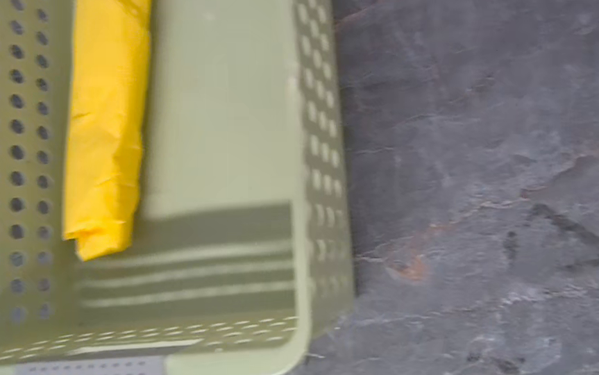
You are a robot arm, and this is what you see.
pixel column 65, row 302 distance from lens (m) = 0.328
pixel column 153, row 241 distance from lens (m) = 0.313
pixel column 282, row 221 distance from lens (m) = 0.275
